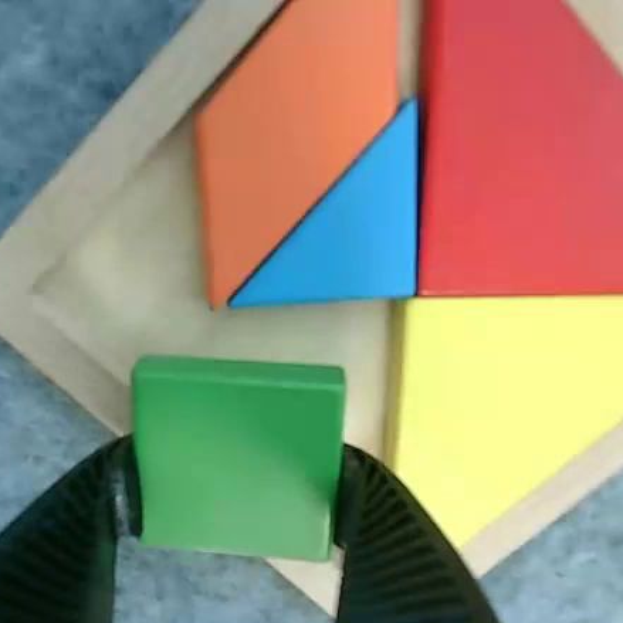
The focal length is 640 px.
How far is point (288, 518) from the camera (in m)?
0.11
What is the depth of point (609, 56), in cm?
10.8
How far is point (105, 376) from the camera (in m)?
0.13
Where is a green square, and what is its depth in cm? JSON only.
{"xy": [237, 454], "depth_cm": 10.9}
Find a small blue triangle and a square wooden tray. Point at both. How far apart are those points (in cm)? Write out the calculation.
Small blue triangle: at (356, 234), depth: about 11.6 cm
Square wooden tray: at (44, 305), depth: about 12.5 cm
Offset in the image plane: about 6.0 cm
Depth offset = 12.5 - 11.6 = 0.9 cm
Total distance = sqrt(offset in the image plane^2 + depth offset^2) = sqrt(6.0^2 + 0.9^2) = 6.1 cm
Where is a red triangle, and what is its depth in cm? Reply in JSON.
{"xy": [541, 141], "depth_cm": 11.1}
